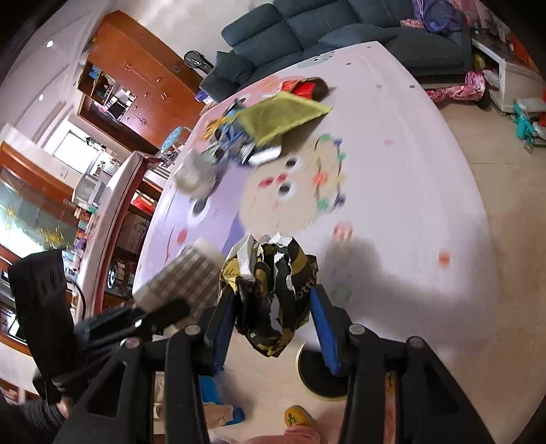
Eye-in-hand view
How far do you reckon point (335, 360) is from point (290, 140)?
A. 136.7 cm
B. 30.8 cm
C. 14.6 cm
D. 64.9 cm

B

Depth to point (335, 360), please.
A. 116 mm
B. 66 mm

B

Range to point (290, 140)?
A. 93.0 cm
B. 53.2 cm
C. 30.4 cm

C

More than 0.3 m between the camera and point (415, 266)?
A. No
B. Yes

A

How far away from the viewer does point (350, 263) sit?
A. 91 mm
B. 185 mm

B

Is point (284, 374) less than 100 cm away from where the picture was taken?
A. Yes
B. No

A

